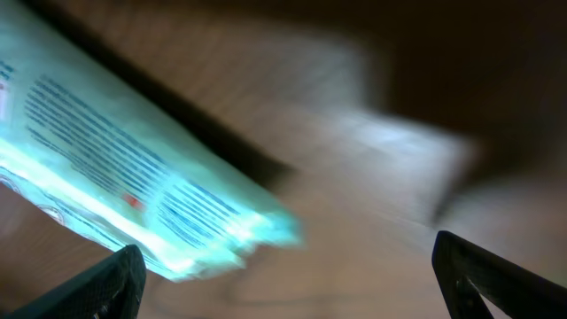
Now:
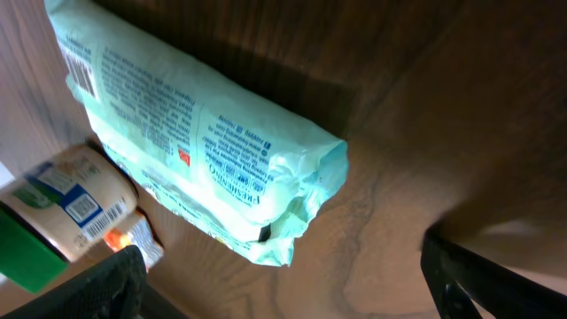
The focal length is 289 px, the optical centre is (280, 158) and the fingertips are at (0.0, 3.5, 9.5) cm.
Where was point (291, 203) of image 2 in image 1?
[238, 248]
